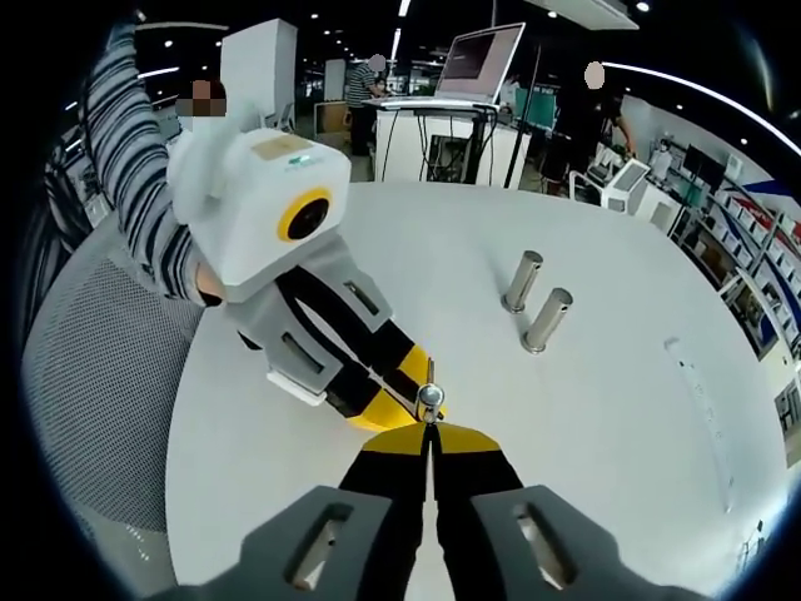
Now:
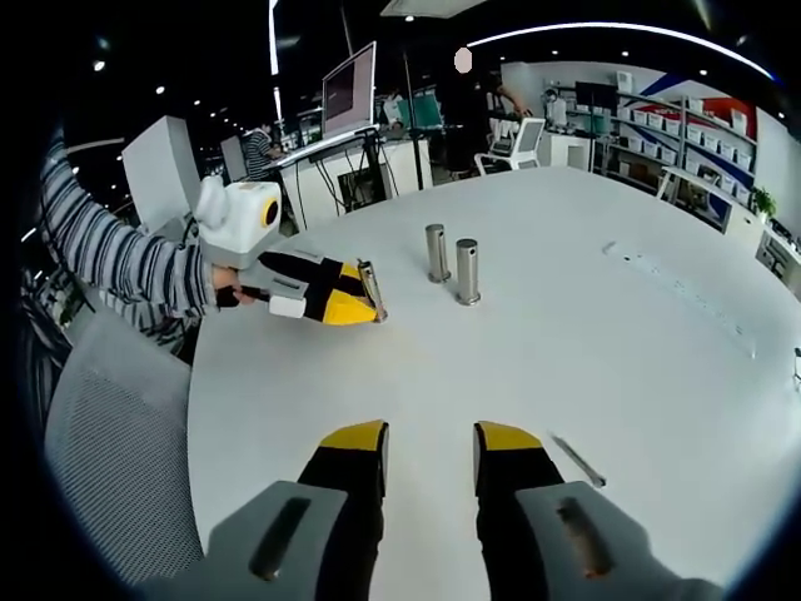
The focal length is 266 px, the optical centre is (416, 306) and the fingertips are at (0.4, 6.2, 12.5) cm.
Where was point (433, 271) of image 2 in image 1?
[509, 295]
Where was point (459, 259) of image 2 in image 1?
[546, 305]
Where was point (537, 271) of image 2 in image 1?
[605, 342]
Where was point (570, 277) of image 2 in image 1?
[629, 363]
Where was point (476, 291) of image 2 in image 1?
[544, 342]
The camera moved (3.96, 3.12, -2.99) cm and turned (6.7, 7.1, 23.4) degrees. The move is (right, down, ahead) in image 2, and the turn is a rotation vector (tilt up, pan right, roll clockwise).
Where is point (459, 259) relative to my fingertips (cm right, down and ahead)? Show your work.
In image 1: (546, 305)
Lens distortion: too large to triangulate
Depth ≈ 24.1 cm
Right of the camera = (x - centre x) * depth / focal length = (459 - 416) * 24.1 / 266 = 3.9 cm
Down from the camera = (y - centre y) * depth / focal length = (259 - 306) * 24.1 / 266 = -4.3 cm
From the fingertips = (right, down, depth) - fingertips = (3.9, -4.3, 24.1) - (0.4, 6.2, 12.5) = (3.5, -10.5, 11.6) cm
Between the fingers? no
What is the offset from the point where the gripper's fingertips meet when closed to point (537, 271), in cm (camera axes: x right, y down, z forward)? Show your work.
In image 1: (605, 342)
Lens distortion: too large to triangulate
Depth ≈ 29.8 cm
Right of the camera ≈ 14.7 cm
Down from the camera ≈ -4.3 cm
From the fingertips = (right, down, depth) - fingertips = (14.7, -4.3, 29.8) - (0.4, 6.2, 12.5) = (14.3, -10.5, 17.3) cm
Between the fingers? no
